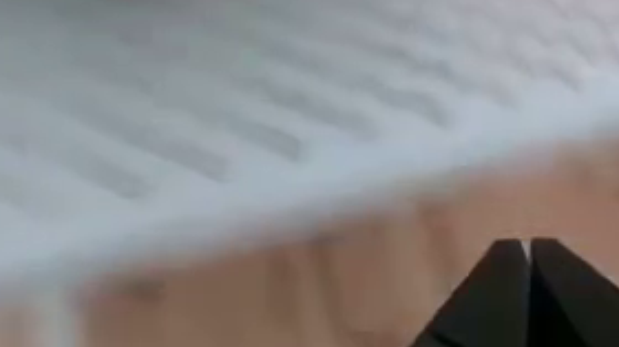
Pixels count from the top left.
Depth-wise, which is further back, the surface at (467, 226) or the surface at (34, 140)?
The surface at (467, 226).
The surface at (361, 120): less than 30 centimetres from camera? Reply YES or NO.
YES.
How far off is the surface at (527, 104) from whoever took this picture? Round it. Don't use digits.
Sixteen centimetres.
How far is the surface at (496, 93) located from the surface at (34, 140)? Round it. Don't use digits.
Ten centimetres.
